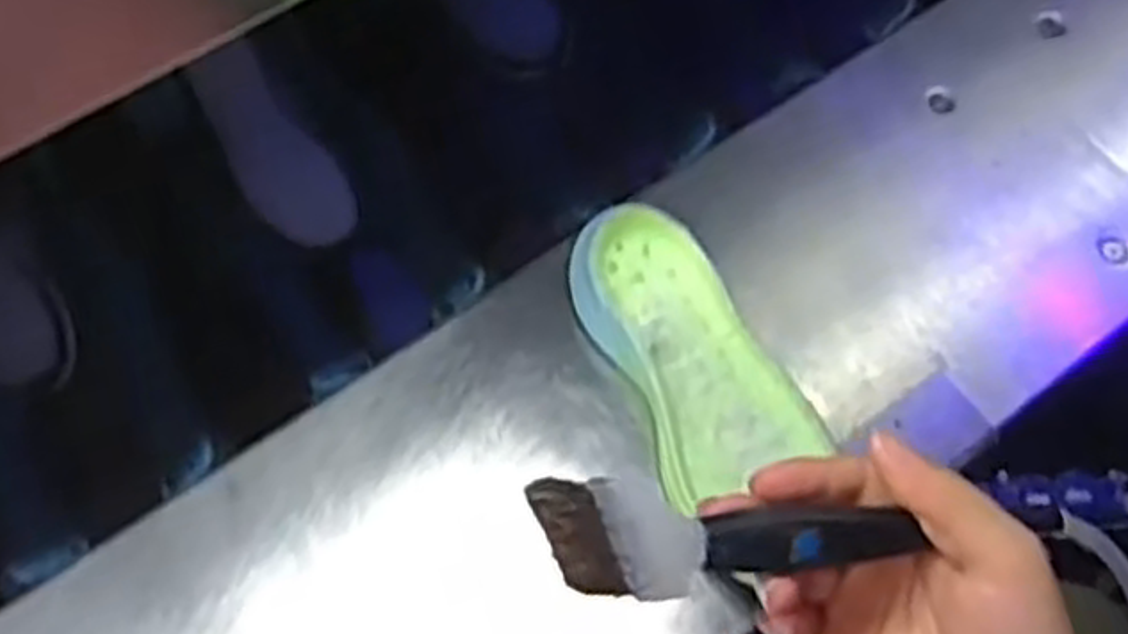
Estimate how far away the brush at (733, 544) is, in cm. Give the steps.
Opposite edges: (529, 510), (929, 547)
Physical span parallel to the image plane ≈ 11.8 cm
Span in the image = √((929 − 529)² + (547 − 510)²) = 402 px
Focal length ≈ 1220 px
Depth = focal length × physical span ÷ span in the image = 1220 × 11.8 ÷ 402 = 35.8 cm
